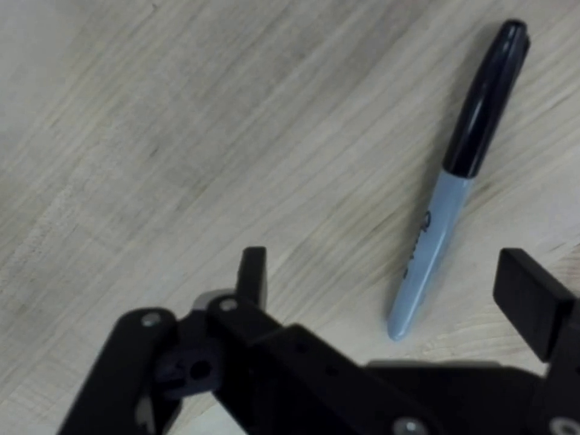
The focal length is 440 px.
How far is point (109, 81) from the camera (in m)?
0.15
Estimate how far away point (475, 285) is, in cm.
19.2
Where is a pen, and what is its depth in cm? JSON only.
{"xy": [494, 79], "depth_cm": 13.8}
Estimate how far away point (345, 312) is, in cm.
20.4
